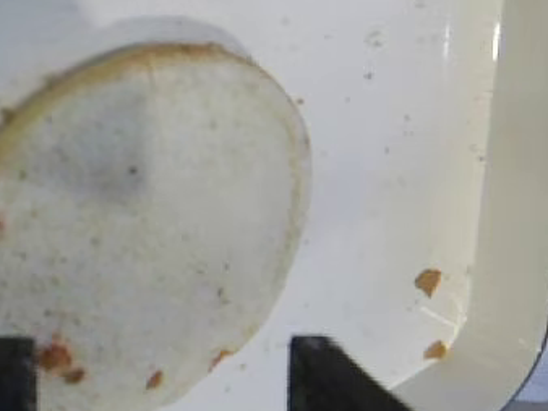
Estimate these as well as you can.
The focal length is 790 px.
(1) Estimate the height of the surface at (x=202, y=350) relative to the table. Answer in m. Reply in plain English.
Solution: Its height is 0.000 m.
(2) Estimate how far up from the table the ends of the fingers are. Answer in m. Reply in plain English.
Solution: I'd estimate 0.051 m.
